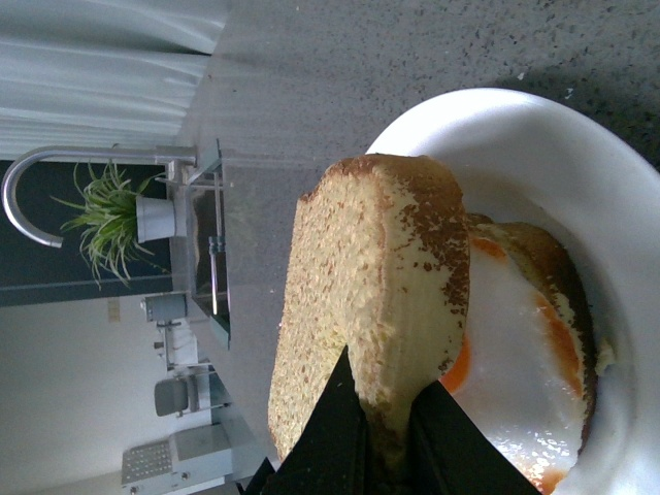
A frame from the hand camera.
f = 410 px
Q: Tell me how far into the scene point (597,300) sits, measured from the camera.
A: 12.1 centimetres
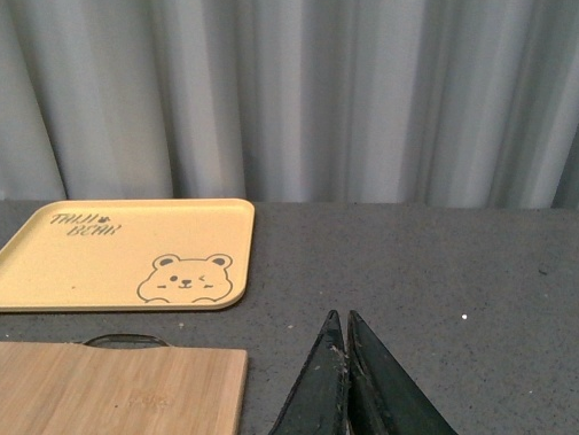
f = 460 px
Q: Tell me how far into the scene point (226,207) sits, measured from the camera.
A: 68.2 centimetres
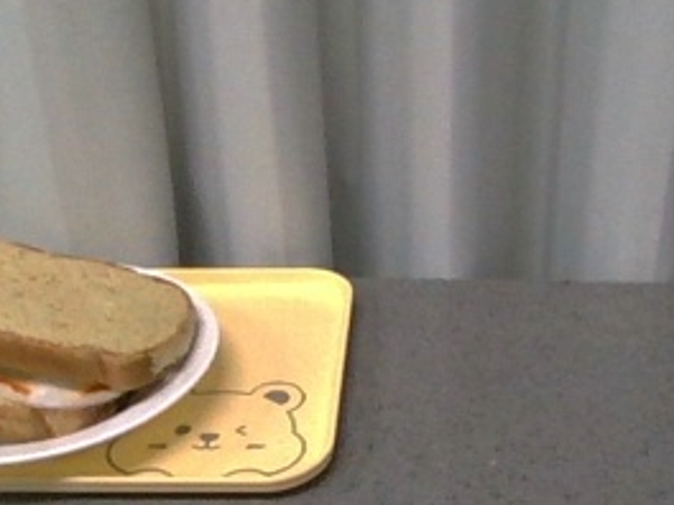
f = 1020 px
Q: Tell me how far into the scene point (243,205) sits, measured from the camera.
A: 72.7 centimetres
